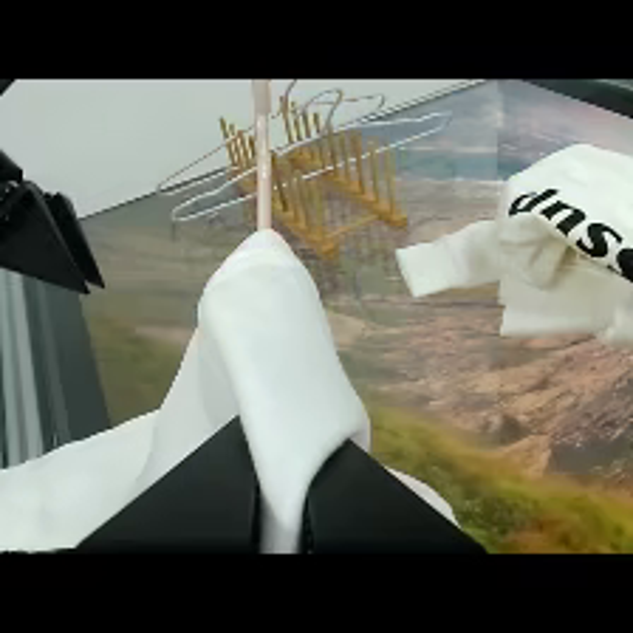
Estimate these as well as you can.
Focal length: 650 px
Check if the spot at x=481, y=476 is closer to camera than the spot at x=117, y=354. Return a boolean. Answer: True
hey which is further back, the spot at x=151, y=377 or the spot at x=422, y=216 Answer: The spot at x=422, y=216
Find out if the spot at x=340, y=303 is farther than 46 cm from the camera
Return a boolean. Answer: True
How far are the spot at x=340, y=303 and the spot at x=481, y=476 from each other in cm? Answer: About 29.7 cm
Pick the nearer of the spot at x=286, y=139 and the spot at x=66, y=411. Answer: The spot at x=66, y=411
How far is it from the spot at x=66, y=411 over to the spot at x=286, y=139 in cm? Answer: About 66.2 cm
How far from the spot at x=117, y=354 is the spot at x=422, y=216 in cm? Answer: About 44.6 cm
